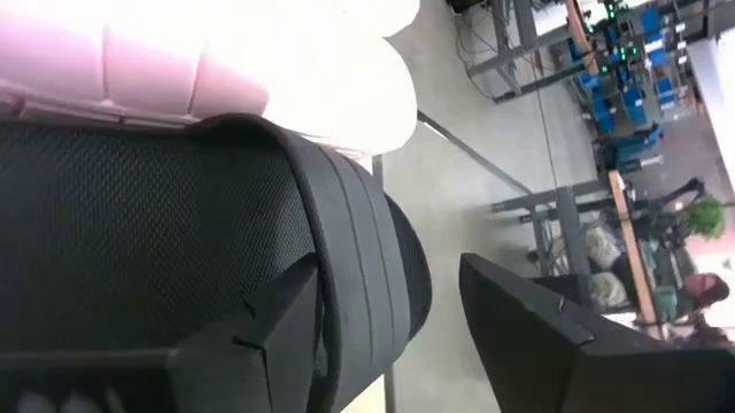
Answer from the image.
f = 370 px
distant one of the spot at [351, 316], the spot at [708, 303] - the spot at [708, 303]
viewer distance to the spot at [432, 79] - 2.43 metres
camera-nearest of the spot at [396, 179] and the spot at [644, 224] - the spot at [396, 179]
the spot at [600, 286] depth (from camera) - 2.34 metres
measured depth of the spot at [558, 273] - 2.50 metres
